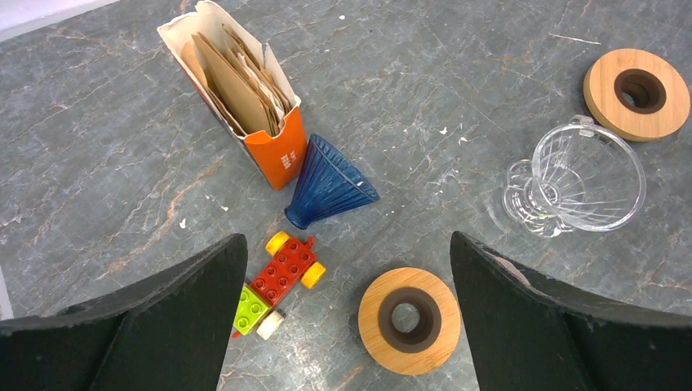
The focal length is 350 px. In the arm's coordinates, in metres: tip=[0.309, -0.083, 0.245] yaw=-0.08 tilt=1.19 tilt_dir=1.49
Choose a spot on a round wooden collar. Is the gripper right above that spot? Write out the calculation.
Round wooden collar: at (411, 352)
Spot straight below the gripper: (348, 280)
Offset right in the image ≈ 0.059 m
Offset up in the image ≈ -0.069 m
Image right, in the arm's axes = (cos(yaw), sin(yaw)) = (cos(-0.08), sin(-0.08)) = (0.997, -0.080)
Image up, in the arm's axes = (-sin(yaw), cos(yaw)) = (0.080, 0.997)
Move = offset right × image right + offset up × image up = 0.059 × (0.997, -0.080) + (-0.069) × (0.080, 0.997) = (0.053, -0.074) m
New position = tip + move = (0.309, -0.083) + (0.053, -0.074) = (0.362, -0.157) m
Distance to move = √(0.053² + (-0.074)²) = 0.091 m
Lined up (within 0.02 m)? 0.091 ≥ 0.02, so no
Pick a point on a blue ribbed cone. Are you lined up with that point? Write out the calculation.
Blue ribbed cone: at (334, 189)
Spot straight below the gripper: (348, 280)
Offset right in the image ≈ -0.012 m
Offset up in the image ≈ 0.079 m
Image right, in the arm's axes = (cos(yaw), sin(yaw)) = (cos(-0.08), sin(-0.08)) = (0.997, -0.080)
Image up, in the arm's axes = (-sin(yaw), cos(yaw)) = (0.080, 0.997)
Move = offset right × image right + offset up × image up = -0.012 × (0.997, -0.080) + 0.079 × (0.080, 0.997) = (-0.006, 0.080) m
New position = tip + move = (0.309, -0.083) + (-0.006, 0.080) = (0.303, -0.003) m
Distance to move = √((-0.006)² + 0.080²) = 0.080 m
Lined up (within 0.02 m)? 0.080 ≥ 0.02, so no
